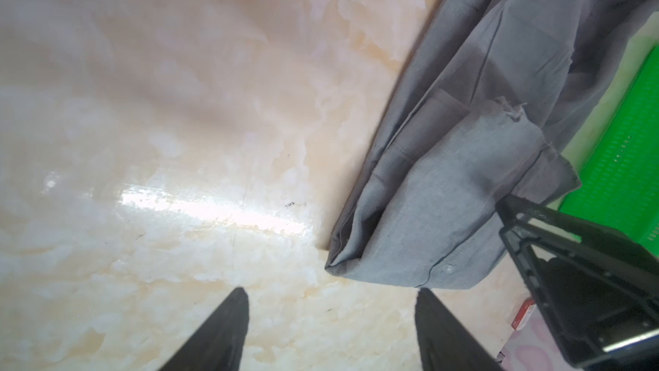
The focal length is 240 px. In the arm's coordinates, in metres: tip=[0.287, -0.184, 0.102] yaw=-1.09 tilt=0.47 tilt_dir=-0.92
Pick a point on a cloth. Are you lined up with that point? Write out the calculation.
Cloth: at (511, 69)
Going straight down, the gripper lands at: (267, 191)
Gap right in the image ≈ 0.208 m
Gap up in the image ≈ 0.075 m
Image right, in the arm's axes = (cos(yaw), sin(yaw)) = (cos(-1.09), sin(-1.09)) = (0.462, -0.887)
Image up, in the arm's axes = (-sin(yaw), cos(yaw)) = (0.887, 0.462)
Move = gap right × image right + gap up × image up = 0.208 × (0.462, -0.887) + 0.075 × (0.887, 0.462) = (0.163, -0.150) m
New position = tip + move = (0.287, -0.184) + (0.163, -0.150) = (0.450, -0.334) m
Length of the move = √(0.163² + (-0.150)²) = 0.222 m
Lined up (within 0.02 m)? 0.222 ≥ 0.02, so no
